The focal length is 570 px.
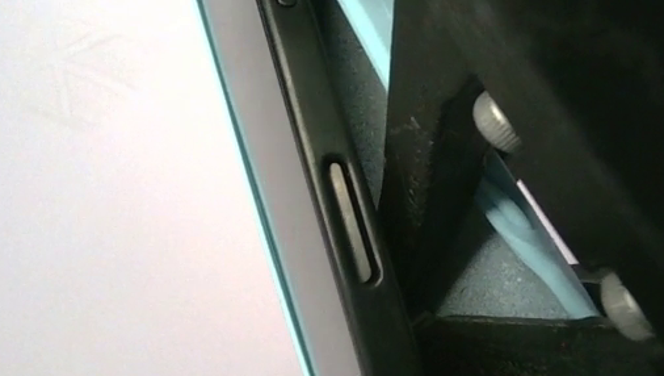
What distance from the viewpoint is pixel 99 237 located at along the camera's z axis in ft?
1.355

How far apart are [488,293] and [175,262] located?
34.7 centimetres

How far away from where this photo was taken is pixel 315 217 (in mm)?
96

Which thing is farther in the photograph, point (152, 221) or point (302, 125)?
point (152, 221)

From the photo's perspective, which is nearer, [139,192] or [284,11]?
[284,11]

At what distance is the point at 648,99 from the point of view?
40mm

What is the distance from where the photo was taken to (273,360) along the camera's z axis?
1.326 feet

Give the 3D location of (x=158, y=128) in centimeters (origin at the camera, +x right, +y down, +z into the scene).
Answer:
(-12.0, -4.1, 41.2)

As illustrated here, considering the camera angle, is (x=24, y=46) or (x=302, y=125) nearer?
(x=302, y=125)

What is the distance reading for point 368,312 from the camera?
8.3cm

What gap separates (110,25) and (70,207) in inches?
5.09

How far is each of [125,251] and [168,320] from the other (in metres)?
0.056

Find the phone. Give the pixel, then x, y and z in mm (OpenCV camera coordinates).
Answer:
(345, 218), at (2, 5, 88)

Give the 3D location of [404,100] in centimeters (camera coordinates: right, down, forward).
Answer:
(0.9, -1.0, 6.7)

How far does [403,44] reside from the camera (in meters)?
0.061

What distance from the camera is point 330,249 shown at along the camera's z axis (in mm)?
87

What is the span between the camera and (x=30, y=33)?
1.372 ft

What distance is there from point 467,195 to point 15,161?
1.356ft
